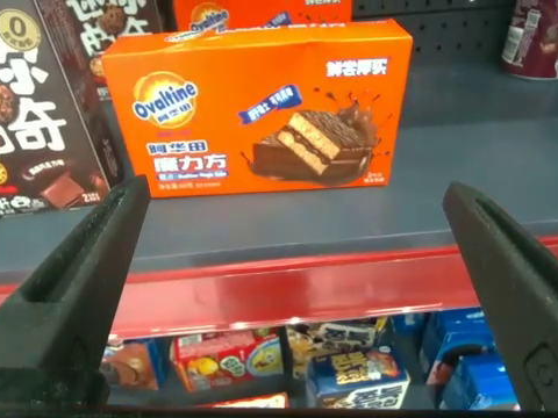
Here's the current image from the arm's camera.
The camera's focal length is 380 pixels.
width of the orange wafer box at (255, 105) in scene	0.104 meters.
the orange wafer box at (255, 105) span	0.173 meters.
